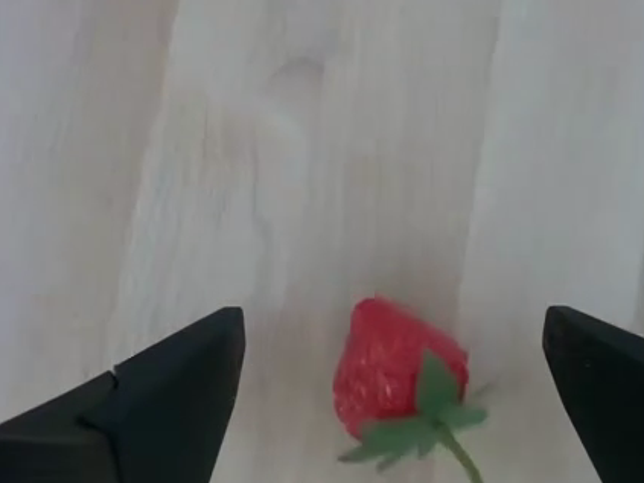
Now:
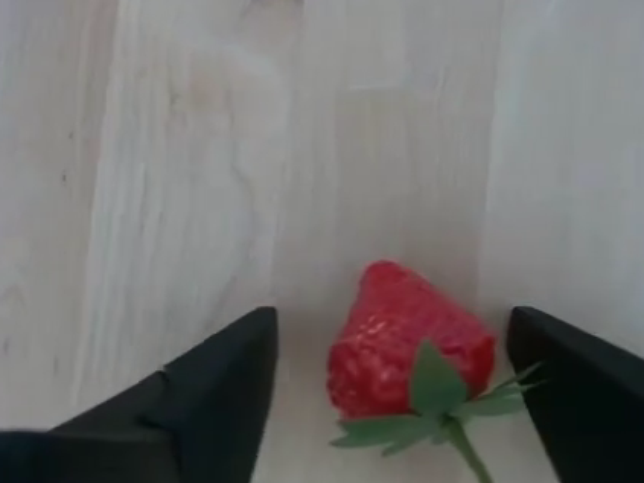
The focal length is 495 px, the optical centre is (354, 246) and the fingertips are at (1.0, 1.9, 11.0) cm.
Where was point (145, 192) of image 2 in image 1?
[176, 228]
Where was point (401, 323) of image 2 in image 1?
[393, 346]
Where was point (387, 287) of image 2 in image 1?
[378, 318]
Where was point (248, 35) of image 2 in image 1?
[276, 97]
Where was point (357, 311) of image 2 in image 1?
[354, 339]
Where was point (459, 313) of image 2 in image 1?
[434, 338]
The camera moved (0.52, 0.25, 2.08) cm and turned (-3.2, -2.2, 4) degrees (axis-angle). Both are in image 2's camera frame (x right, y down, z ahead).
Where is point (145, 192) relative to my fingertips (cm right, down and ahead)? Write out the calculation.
In image 1: (176, 228)
Lens distortion: small
With the camera's turn undone = (176, 228) rotated by (3.2, 2.2, -4) degrees = (195, 212)
Parallax in x = 195 − 145 = 50 px
Pixels from centre = 195 − 354 = -159 px
Depth = (focal length × move right − pixels from centre × move ahead) ÷ parallax = (495 × 0.52 − (-159) × 2.08) ÷ 50 = (257.4 − (-330.72)) ÷ 50 = 588.12 ÷ 50 = 11.8 cm
Right of the camera = (x − centre x) × depth ÷ focal length = (145 − 354) × 11.8 ÷ 495 = -5.0 cm
Down from the camera = (y − centre y) × depth ÷ focal length = (192 − 246) × 11.8 ÷ 495 = -1.3 cm
Offset = (right, down, depth) − fingertips = (-5.0, -1.3, 11.8) − (1.0, 1.9, 11.0) = (-6.0, -3.2, 0.8) cm
Would the fingertips close on that exact spot? no
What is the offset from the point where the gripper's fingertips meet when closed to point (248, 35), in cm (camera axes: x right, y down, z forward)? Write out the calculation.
In image 1: (276, 97)
Lens distortion: small
With the camera's turn undone = (276, 97) rotated by (3.2, 2.2, -4) degrees = (283, 73)
Parallax in y = 73 − 35 = 38 px
Pixels from centre = 73 − 246 = -173 px
Depth = (focal length × move down − pixels from centre × move ahead) ÷ parallax = (495 × 0.25 − (-173) × 2.08) ÷ 38 = (123.75 − (-359.84)) ÷ 38 = 483.59 ÷ 38 = 12.7 cm
Right of the camera = (x − centre x) × depth ÷ focal length = (248 − 354) × 12.7 ÷ 495 = -2.7 cm
Down from the camera = (y − centre y) × depth ÷ focal length = (35 − 246) × 12.7 ÷ 495 = -5.4 cm
Offset = (right, down, depth) − fingertips = (-2.7, -5.4, 12.7) − (1.0, 1.9, 11.0) = (-3.7, -7.3, 1.7) cm
Would the fingertips close on that exact spot? no
